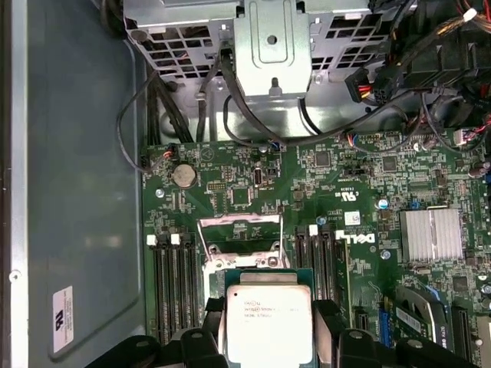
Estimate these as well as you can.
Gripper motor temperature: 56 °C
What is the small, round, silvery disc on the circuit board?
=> A coin cell battery
Find the distance between the object at <221, 220> and the camera.
=> ~8.5 in
how wide would u say the finned heatsink at <430, 234> is
=> ~1.8 in
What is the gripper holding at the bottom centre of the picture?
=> A computer processor
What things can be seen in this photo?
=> A green circuit board, a processor held by a gripper, memory slots, a heatsink, cables and a metal case.
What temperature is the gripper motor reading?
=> 56 °C
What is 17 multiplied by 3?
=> 51
